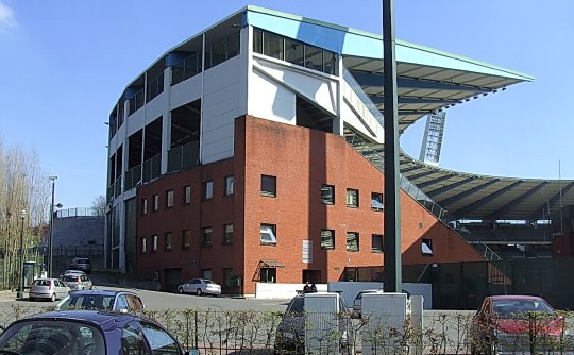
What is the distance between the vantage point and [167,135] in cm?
5845

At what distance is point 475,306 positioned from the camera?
131 ft

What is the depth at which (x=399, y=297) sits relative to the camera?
13.1 meters

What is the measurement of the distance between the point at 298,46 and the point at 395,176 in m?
39.8

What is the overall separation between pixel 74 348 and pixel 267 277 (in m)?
42.3

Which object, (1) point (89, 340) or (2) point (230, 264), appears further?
(2) point (230, 264)

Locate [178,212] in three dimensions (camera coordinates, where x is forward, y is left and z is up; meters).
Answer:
(56.40, 8.85, -2.81)

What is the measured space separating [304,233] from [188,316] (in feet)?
120

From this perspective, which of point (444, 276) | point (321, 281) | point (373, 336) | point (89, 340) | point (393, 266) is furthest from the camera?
point (321, 281)

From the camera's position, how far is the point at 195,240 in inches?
2097

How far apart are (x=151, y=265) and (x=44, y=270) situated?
34.5 feet

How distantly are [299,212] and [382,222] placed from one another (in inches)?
329

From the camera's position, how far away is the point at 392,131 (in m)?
15.9

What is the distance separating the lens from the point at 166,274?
57.7 metres

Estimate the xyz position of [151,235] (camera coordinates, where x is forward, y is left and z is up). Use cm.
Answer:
(6126, 1196, -511)

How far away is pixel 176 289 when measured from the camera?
54.5 meters

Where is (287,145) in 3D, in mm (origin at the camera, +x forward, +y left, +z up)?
(50947, -39, 2377)

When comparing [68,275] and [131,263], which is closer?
[68,275]

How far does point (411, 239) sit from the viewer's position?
56762mm

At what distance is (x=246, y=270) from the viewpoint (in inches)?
1865

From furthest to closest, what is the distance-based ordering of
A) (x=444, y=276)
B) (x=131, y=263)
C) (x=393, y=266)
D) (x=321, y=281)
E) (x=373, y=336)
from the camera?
1. (x=131, y=263)
2. (x=321, y=281)
3. (x=444, y=276)
4. (x=393, y=266)
5. (x=373, y=336)

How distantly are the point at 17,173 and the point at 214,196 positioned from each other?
18.5 m

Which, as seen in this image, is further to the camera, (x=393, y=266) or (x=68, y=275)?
(x=68, y=275)
